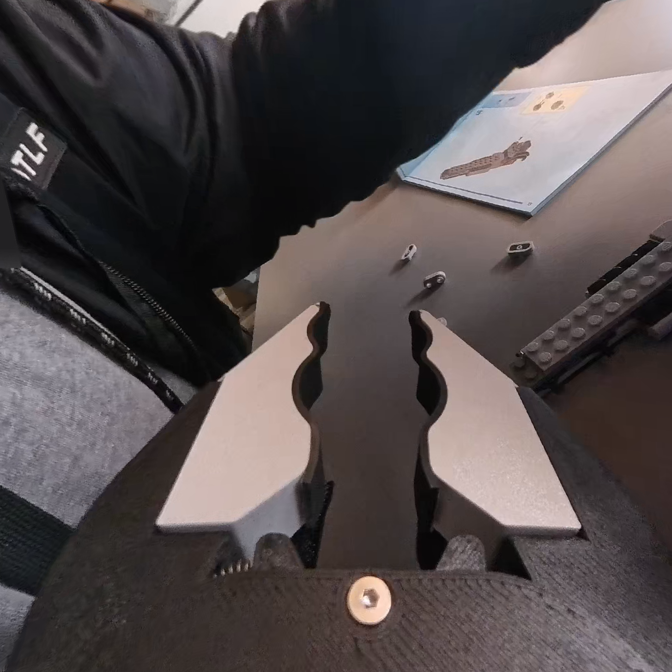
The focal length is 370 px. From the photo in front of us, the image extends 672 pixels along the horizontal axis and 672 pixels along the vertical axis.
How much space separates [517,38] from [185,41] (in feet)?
0.682

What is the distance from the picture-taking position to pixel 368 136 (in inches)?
9.26

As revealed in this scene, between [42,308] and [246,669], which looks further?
[42,308]

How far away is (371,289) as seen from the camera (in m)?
0.308

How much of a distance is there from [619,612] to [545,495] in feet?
0.063

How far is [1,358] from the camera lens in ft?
0.574

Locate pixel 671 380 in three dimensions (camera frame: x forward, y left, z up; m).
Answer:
(0.124, -0.124, -0.016)

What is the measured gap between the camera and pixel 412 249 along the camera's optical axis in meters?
0.293

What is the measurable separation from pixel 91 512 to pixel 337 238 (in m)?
0.389

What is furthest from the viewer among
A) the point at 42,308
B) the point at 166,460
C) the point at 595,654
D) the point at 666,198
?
the point at 42,308

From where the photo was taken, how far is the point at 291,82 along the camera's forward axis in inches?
9.15

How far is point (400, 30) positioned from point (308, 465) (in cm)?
20.9

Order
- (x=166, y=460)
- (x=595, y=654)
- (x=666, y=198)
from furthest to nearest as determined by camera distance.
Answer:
(x=666, y=198)
(x=166, y=460)
(x=595, y=654)

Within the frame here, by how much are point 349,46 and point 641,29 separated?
0.251m

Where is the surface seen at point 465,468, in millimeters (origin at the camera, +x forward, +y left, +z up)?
(71, -26, -26)

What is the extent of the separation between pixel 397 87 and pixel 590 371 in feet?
0.583

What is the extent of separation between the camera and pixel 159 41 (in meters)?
0.254

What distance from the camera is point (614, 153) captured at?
21.3 cm

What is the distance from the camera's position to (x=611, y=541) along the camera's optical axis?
57mm

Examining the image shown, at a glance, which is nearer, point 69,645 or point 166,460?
point 69,645

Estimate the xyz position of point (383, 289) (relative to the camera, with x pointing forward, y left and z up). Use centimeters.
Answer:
(29.7, -4.0, 3.7)

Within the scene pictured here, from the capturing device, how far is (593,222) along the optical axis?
0.631ft

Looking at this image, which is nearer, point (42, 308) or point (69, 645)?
point (69, 645)
